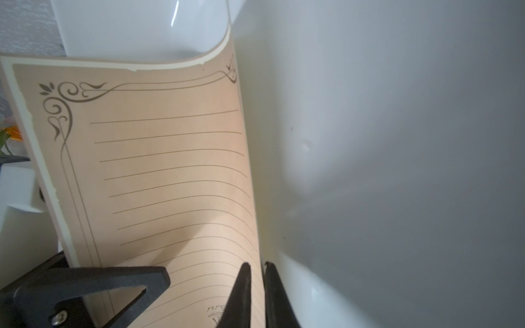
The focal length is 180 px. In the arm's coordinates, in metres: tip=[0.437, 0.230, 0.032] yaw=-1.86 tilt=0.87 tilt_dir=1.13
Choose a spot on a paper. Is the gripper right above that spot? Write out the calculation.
Paper: pixel (133, 133)
Where the gripper would land: (278, 254)
Gap right in the image ~ -0.076 m
Gap up in the image ~ 0.059 m
Image right, in the arm's axes = (cos(yaw), sin(yaw)) = (cos(-1.86), sin(-1.86)) = (-0.285, -0.958)
Image up, in the arm's axes = (-sin(yaw), cos(yaw)) = (0.958, -0.285)
Move = gap right * image right + gap up * image up = -0.076 * (-0.285, -0.958) + 0.059 * (0.958, -0.285) = (0.078, 0.056) m
New position = tip + move = (0.437, 0.230) + (0.078, 0.056) = (0.515, 0.286) m
Distance to move = sqrt(0.078**2 + 0.056**2) = 0.096 m
Lined up (within 0.02 m)? 0.096 >= 0.02, so no
